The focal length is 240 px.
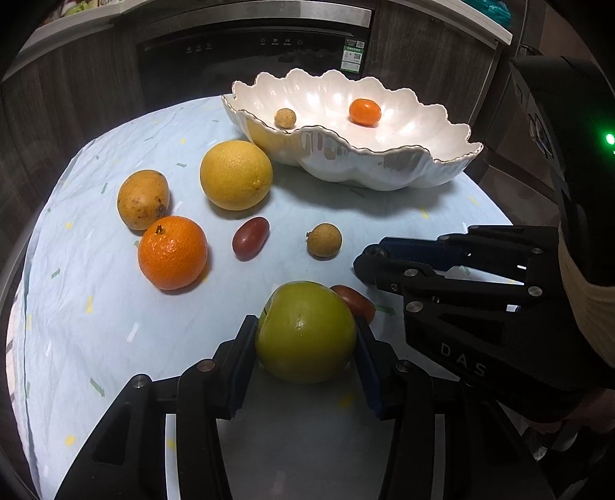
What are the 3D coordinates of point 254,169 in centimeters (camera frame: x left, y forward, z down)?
(3.5, 15.1, -6.3)

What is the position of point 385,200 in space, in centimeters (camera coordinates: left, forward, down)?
(-7.4, 20.2, -5.5)

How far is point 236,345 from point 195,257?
0.065m

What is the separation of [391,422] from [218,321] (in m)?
0.113

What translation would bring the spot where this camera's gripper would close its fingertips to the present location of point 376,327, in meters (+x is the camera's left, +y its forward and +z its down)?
(-0.043, 0.002, 0.004)

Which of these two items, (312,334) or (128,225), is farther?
(128,225)

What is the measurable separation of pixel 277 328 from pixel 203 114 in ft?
1.185

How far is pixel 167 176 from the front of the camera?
0.660ft

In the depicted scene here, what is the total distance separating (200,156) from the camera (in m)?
0.223

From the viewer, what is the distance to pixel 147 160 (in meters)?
0.216

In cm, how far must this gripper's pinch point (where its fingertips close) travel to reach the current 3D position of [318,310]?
4.2

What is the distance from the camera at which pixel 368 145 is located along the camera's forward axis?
0.250 meters

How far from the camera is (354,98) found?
11.71 inches

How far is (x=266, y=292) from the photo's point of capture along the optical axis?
0.142 meters

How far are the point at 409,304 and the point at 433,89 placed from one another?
23.77 inches

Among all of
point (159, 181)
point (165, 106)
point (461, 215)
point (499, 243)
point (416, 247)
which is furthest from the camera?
point (165, 106)

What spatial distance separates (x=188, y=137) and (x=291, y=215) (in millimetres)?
198

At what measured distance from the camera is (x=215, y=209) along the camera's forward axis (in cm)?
18.0

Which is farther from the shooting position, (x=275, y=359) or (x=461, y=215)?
(x=461, y=215)

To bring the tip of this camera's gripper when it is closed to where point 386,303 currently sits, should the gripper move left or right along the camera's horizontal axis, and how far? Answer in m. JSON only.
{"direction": "right", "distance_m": 0.052}

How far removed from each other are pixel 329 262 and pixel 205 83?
0.595m

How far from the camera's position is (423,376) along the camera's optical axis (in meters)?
0.067

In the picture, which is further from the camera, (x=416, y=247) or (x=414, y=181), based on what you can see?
(x=414, y=181)

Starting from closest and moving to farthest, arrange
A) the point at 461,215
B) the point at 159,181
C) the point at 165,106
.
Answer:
the point at 159,181 → the point at 461,215 → the point at 165,106

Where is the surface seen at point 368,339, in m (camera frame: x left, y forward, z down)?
(-0.027, 0.094, 0.033)

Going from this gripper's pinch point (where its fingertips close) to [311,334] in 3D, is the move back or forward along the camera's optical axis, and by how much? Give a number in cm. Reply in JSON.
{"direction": "back", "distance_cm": 4.4}

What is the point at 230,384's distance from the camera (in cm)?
6.9
